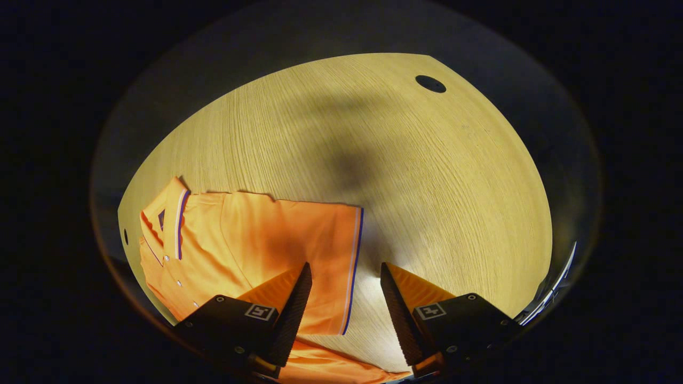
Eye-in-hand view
Question: Guess how far the sleeve hem near (352, 266) is from the lens.
Answer: 141 millimetres

Question: I'm wondering how far the sleeve hem near (352, 266) is from the spot at (404, 318).
Answer: 80 millimetres

Question: Camera-wise, the spot at (356, 112) or the spot at (305, 246), which is closer?
Answer: the spot at (305, 246)

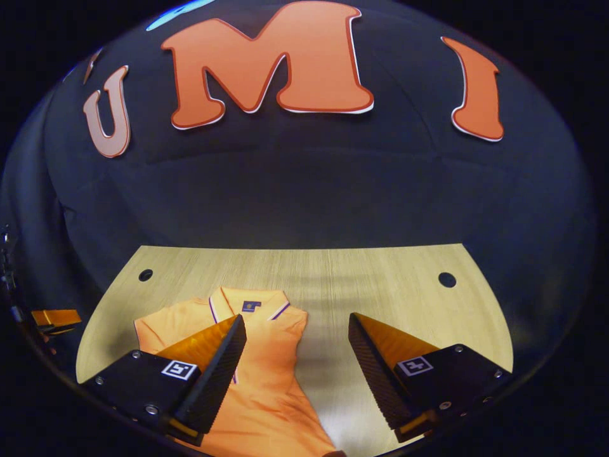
Question: Guess how far the soft orange shirt near (264, 381) is from the lens.
Answer: 239 millimetres

Question: I'm wondering how far the soft orange shirt near (264, 381) is from the spot at (423, 110).
Answer: 584 millimetres

Question: Camera-wise, the spot at (130, 174) or the spot at (423, 110), which is closer?
Answer: the spot at (423, 110)

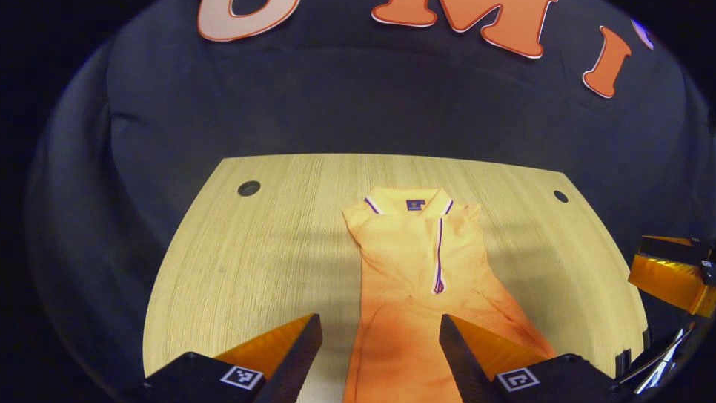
Question: Guess how far the wooden table near (263, 246) is from the lens.
Answer: 406 millimetres

Question: I'm wondering how far the shirt near (411, 297) is from the wooden table near (263, 246).
Answer: 277 millimetres

Question: Camera-wise, the shirt near (411, 297) or the spot at (421, 250), which is closer?
Answer: the shirt near (411, 297)

